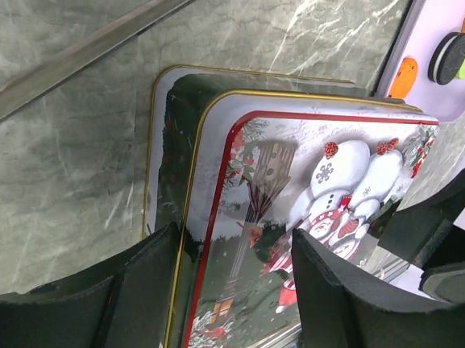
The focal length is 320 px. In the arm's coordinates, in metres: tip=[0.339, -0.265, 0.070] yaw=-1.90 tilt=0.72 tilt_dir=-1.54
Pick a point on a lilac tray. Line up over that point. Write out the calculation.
Lilac tray: pixel (431, 19)
Going straight down, the gripper lands at: (234, 232)
Offset right in the image ≈ 0.239 m
Offset up in the image ≈ 0.065 m
Image right, in the arm's axes = (cos(yaw), sin(yaw)) = (cos(-1.90), sin(-1.90)) = (-0.323, -0.946)
Image up, in the arm's axes = (-sin(yaw), cos(yaw)) = (0.946, -0.323)
Move = offset right * image right + offset up * image up = 0.239 * (-0.323, -0.946) + 0.065 * (0.946, -0.323) = (-0.016, -0.247) m
Goal = tip + move = (0.339, -0.265) + (-0.016, -0.247) = (0.323, -0.512) m
Length of the move = sqrt((-0.016)^2 + (-0.247)^2) = 0.248 m
Already lined up (within 0.02 m)? 0.248 >= 0.02, so no
